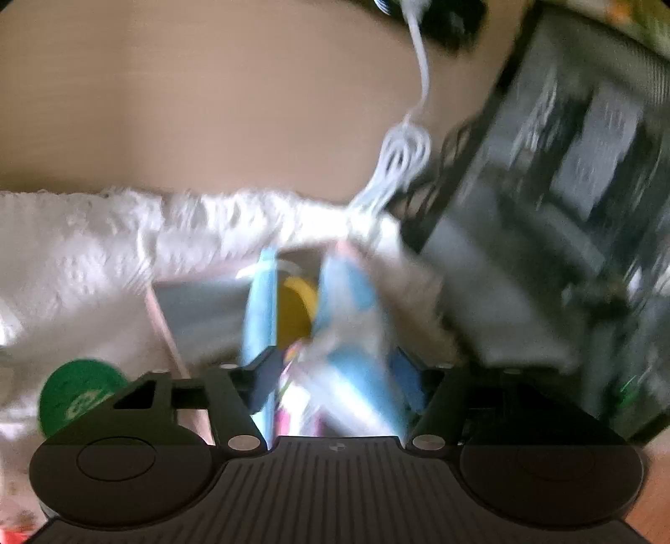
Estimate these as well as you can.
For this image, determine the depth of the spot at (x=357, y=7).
203 millimeters

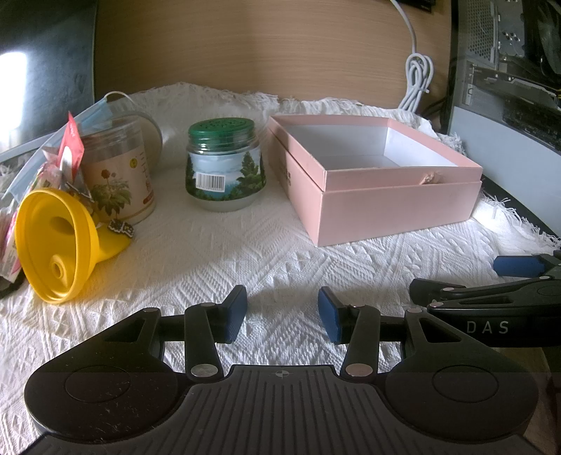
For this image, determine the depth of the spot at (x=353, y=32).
331 millimeters

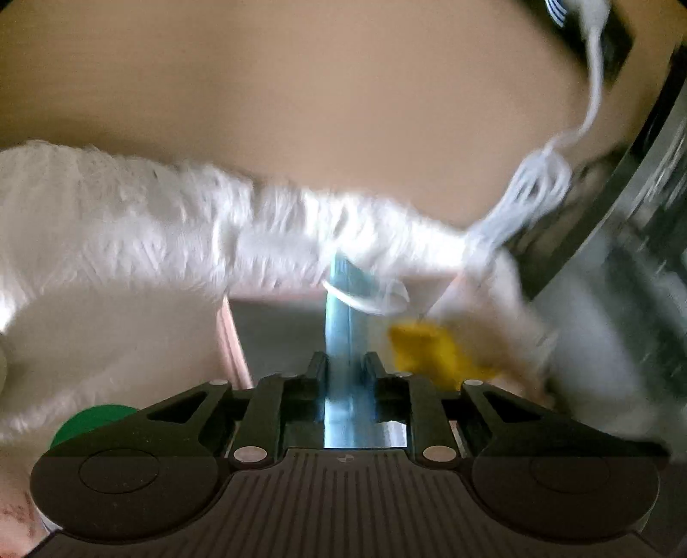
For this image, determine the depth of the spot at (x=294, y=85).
183 millimeters

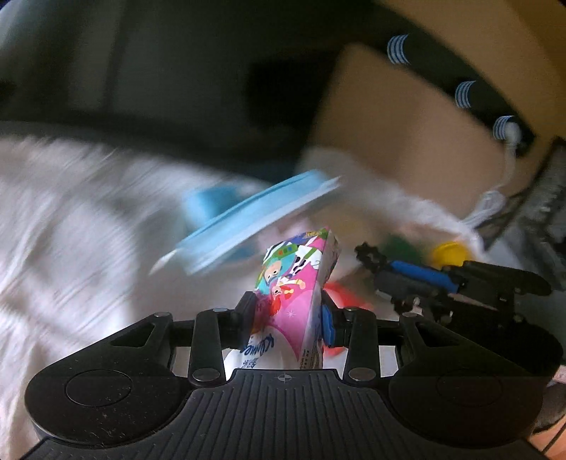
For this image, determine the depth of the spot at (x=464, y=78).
335 millimeters

